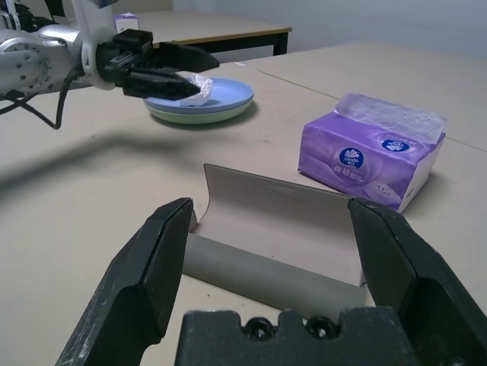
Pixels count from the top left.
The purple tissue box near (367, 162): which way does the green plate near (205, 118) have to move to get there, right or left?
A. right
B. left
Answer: A
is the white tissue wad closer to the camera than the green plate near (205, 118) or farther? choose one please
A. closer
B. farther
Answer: A
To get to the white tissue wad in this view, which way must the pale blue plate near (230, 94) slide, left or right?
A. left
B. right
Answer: B
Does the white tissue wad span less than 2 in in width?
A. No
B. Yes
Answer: B
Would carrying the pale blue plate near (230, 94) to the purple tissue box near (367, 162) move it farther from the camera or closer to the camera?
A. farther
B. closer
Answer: B
